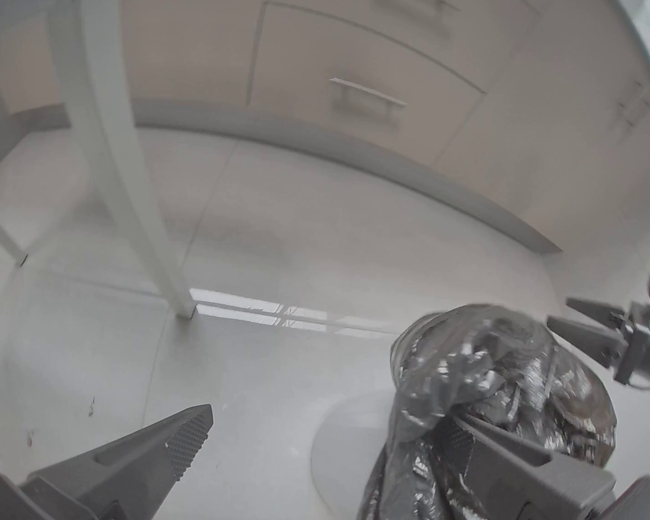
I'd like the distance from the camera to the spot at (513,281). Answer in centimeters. Somewhere near 65.5 cm.
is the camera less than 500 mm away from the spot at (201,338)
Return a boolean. true
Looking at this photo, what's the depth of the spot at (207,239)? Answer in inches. Roughly 15.1 in from the viewpoint.
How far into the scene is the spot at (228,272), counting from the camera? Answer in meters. The depth is 0.364 m.
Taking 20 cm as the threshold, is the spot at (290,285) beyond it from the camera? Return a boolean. true
